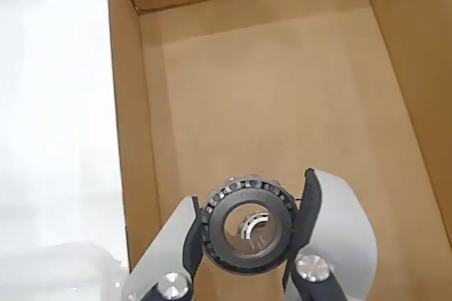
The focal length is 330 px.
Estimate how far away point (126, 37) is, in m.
0.23
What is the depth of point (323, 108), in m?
0.25
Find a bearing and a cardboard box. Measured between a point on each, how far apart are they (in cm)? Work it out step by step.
Bearing: pixel (248, 195), depth ≈ 11.9 cm
Cardboard box: pixel (271, 75), depth ≈ 25.6 cm
Offset across the image ≈ 9.9 cm
Depth offset = 25.6 - 11.9 = 13.7 cm
Distance = √(offset across the image² + depth offset²) = √(9.9² + 13.7²) = 16.9 cm
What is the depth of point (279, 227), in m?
0.12
